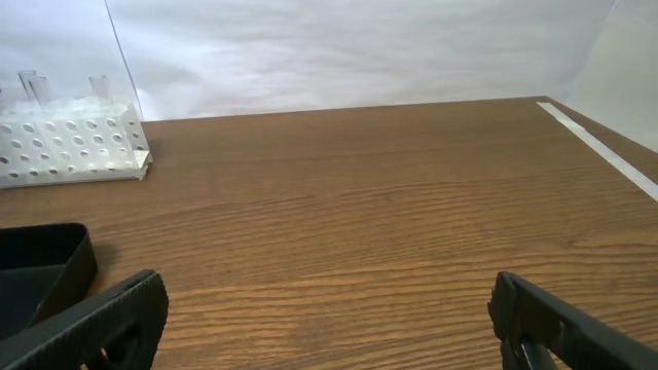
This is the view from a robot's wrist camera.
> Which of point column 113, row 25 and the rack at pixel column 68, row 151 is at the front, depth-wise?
The rack at pixel column 68, row 151, it seems.
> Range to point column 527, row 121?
Close to 57.6 cm.
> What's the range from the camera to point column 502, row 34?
Close to 59.6 cm.
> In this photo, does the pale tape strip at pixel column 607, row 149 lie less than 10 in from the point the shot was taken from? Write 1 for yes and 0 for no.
0
